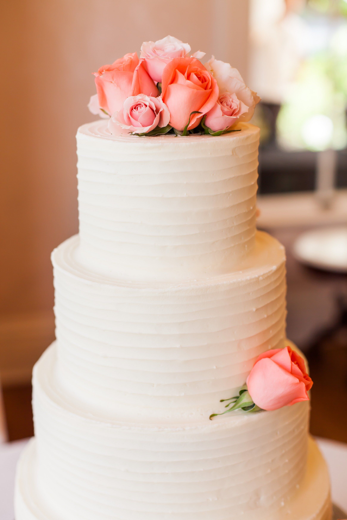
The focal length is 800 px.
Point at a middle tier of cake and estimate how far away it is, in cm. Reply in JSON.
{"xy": [166, 336], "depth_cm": 68.7}
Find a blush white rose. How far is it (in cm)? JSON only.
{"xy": [233, 88], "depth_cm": 71.4}
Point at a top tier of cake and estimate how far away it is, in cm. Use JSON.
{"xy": [166, 202], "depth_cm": 68.6}
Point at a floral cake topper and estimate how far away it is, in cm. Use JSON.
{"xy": [170, 92], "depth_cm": 67.7}
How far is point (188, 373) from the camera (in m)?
0.695
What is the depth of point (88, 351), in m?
0.719
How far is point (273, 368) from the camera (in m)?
0.691
